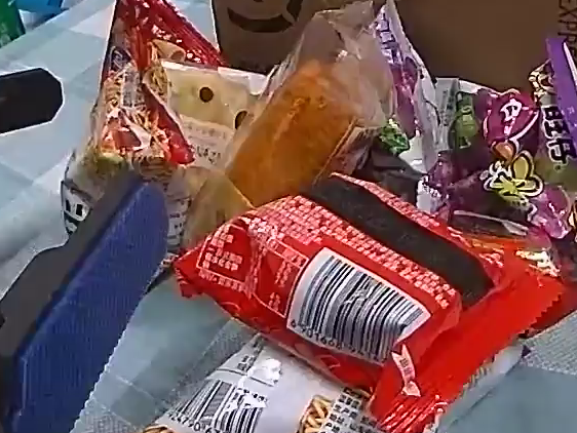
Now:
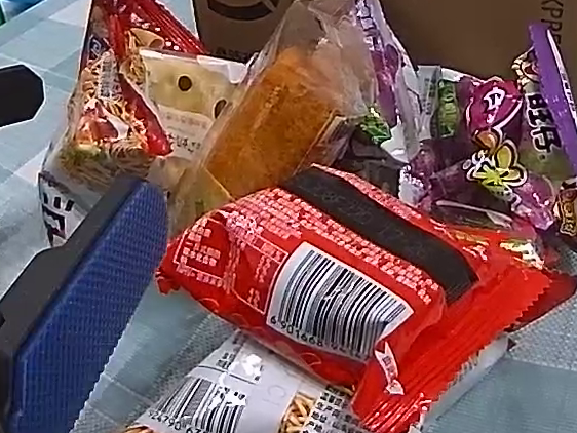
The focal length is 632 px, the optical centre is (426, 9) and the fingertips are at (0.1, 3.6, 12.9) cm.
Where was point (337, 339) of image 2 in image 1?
[356, 342]
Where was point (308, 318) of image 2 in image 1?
[328, 321]
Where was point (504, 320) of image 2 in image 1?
[519, 326]
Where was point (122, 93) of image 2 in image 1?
[145, 104]
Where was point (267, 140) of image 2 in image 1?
[287, 150]
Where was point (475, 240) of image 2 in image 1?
[491, 248]
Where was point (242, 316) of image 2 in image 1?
[263, 320]
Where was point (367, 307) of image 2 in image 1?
[385, 311]
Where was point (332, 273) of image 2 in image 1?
[352, 277]
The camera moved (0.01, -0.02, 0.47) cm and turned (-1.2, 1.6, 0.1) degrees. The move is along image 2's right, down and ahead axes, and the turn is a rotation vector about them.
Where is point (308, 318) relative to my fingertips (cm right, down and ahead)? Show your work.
Match in image 1: (328, 321)
Lens distortion: significant, but it mostly cancels in the depth
With the camera's turn undone = (328, 321) rotated by (1.2, -1.6, -0.1) degrees = (311, 306)
Disparity in y = 306 − 318 = -12 px
Pixels from centre = 306 − 9 = 297 px
Depth = (focal length × move down − pixels from centre × move ahead) ÷ disparity = (632 × (-0.02) − 297 × 0.47) ÷ (-12) = (-12.64 − 139.59) ÷ (-12) = -152.23 ÷ (-12) = 12.7 cm
Right of the camera ≈ -2.7 cm
Down from the camera ≈ 6.8 cm
From the fingertips = (right, down, depth) − fingertips = (-2.7, 6.8, 12.7) − (0.1, 3.6, 12.9) = (-2.8, 3.2, -0.2) cm
Between the fingers? no
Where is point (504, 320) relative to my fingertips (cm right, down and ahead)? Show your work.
Match in image 1: (519, 326)
Lens distortion: too large to triangulate
Depth ≈ 14.3 cm
Right of the camera ≈ 1.9 cm
Down from the camera ≈ 7.7 cm
From the fingertips = (right, down, depth) − fingertips = (1.9, 7.7, 14.3) − (0.1, 3.6, 12.9) = (1.8, 4.1, 1.4) cm
Between the fingers? no
